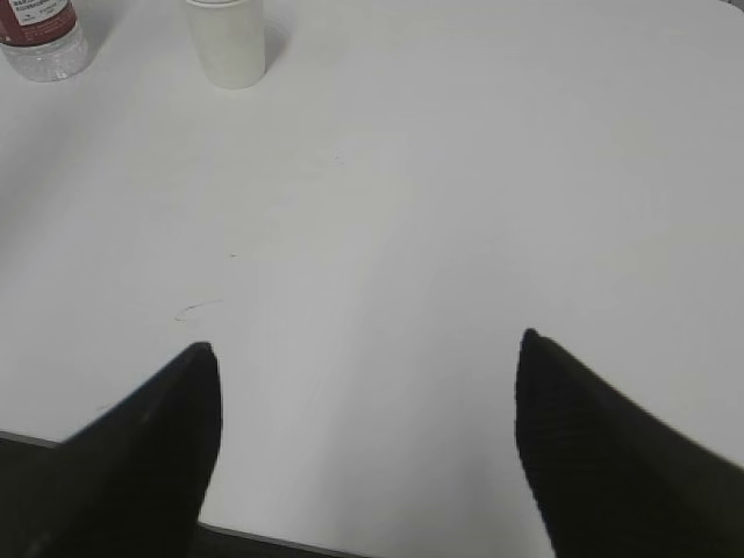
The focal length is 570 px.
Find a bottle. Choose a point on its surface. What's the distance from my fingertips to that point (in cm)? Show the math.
Where the fingertips would meet: pixel (369, 377), depth ≈ 12.1 cm
Bottle: pixel (226, 26), depth ≈ 43.9 cm
Forward = object depth - fingertip depth = 43.9 - 12.1 = 31.8 cm
Right of the fingertips ≈ -11.2 cm
Down from the fingertips ≈ -20.3 cm
Straight-line distance = sqrt(forward^2 + right^2 + down^2) = sqrt(31.8^2 + (-11.2)^2 + (-20.3)^2) = 39.4 cm
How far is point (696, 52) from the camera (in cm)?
55.9
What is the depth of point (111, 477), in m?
0.073
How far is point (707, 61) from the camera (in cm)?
55.2
